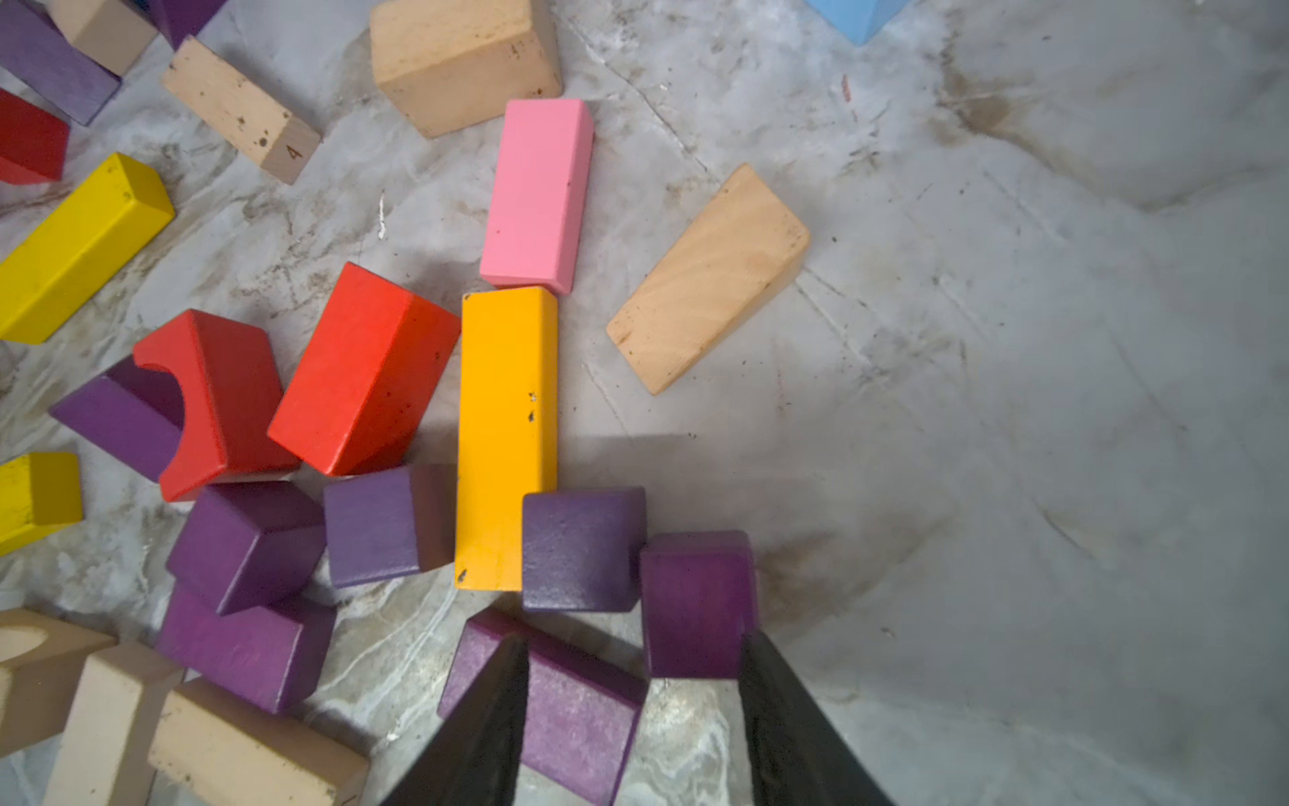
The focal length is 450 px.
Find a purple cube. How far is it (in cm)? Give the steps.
Pixel: (698, 601)
Endpoints: (641, 608), (757, 604)
Span in pixels = sqrt((757 - 641)^2 + (608 - 604)^2) = 116 px
True span: about 2.9 cm
Depth = focal length * true span / span in pixels = 450 * 2.9 / 116 = 11.2 cm
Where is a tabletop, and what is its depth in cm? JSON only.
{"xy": [1046, 350], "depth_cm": 13.1}
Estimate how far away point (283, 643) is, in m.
0.151
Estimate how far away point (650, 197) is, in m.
0.159
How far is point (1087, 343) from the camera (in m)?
0.129
